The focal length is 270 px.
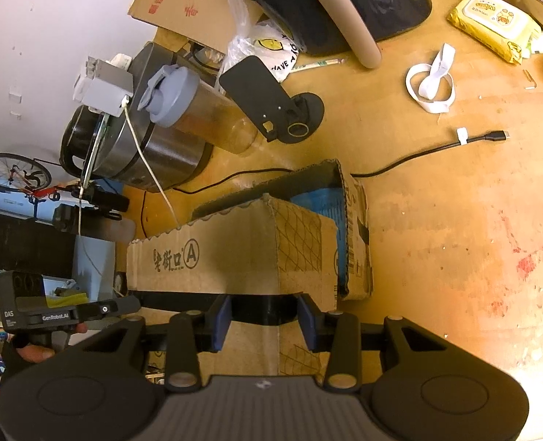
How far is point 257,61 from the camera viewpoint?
0.938ft

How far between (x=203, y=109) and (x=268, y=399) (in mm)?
362

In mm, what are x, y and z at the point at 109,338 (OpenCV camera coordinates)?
(-53, 38, 71)

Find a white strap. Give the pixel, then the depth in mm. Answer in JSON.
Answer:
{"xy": [432, 84], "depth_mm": 254}

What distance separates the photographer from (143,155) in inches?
15.64

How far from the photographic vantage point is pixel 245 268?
14.3 centimetres

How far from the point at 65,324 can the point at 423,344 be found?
0.285 m

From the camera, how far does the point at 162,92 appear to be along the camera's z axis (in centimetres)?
30.7

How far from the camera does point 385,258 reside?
277mm

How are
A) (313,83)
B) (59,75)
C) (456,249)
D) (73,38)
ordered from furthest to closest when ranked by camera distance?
1. (59,75)
2. (73,38)
3. (313,83)
4. (456,249)

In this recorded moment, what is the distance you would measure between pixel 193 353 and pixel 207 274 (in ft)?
0.332

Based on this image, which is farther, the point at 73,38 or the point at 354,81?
the point at 73,38

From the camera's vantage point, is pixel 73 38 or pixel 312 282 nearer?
pixel 312 282

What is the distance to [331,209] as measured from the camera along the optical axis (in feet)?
1.011

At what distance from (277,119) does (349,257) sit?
8.52 inches

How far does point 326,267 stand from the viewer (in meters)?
0.175

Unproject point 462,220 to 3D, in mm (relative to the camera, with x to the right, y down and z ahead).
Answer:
(197, -3, 231)

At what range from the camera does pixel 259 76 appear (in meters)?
0.301
